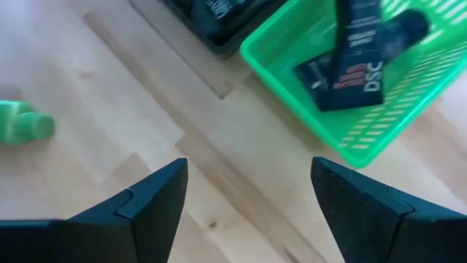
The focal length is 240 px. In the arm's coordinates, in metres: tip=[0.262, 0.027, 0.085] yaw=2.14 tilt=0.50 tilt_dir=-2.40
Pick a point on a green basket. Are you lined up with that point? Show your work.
Green basket: at (294, 36)
Spot straight below the gripper: (255, 167)
Offset right in the image ≈ 0.035 m
Offset up in the image ≈ 0.113 m
Image right, in the arm's axes = (cos(yaw), sin(yaw)) = (cos(2.14), sin(2.14)) = (-0.539, 0.842)
Image up, in the arm's axes = (-sin(yaw), cos(yaw)) = (-0.842, -0.539)
Move = offset right * image right + offset up * image up = 0.035 * (-0.539, 0.842) + 0.113 * (-0.842, -0.539) = (-0.114, -0.031) m
New position = tip + move = (0.262, 0.027) + (-0.114, -0.031) = (0.148, -0.004) m
Distance to move = sqrt((-0.114)^2 + (-0.031)^2) = 0.118 m
Lined up (within 0.02 m)? 0.118 >= 0.02, so no
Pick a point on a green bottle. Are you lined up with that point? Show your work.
Green bottle: at (26, 126)
Spot straight below the gripper: (255, 167)
Offset right in the image ≈ -0.188 m
Offset up in the image ≈ 0.033 m
Image right, in the arm's axes = (cos(yaw), sin(yaw)) = (cos(2.14), sin(2.14)) = (-0.539, 0.842)
Image up, in the arm's axes = (-sin(yaw), cos(yaw)) = (-0.842, -0.539)
Move = offset right * image right + offset up * image up = -0.188 * (-0.539, 0.842) + 0.033 * (-0.842, -0.539) = (0.074, -0.176) m
New position = tip + move = (0.262, 0.027) + (0.074, -0.176) = (0.336, -0.149) m
Distance to move = sqrt(0.074^2 + (-0.176)^2) = 0.191 m
Lined up (within 0.02 m)? 0.191 >= 0.02, so no
